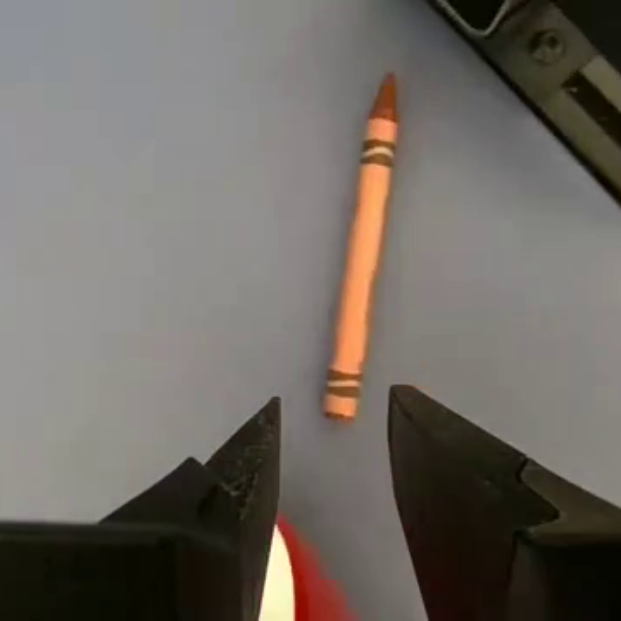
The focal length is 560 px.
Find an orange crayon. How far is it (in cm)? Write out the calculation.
Pixel: (376, 163)
Endpoints: (338, 418), (389, 74)
Size in the image = √((389 − 338)² + (418 − 74)²) = 348 px
Real size ≈ 9.4 cm
Depth = focal length × real size / size in the image = 560 × 9.4 / 348 = 15.1 cm
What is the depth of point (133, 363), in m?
0.163
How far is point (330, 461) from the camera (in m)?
0.155
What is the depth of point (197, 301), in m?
0.160
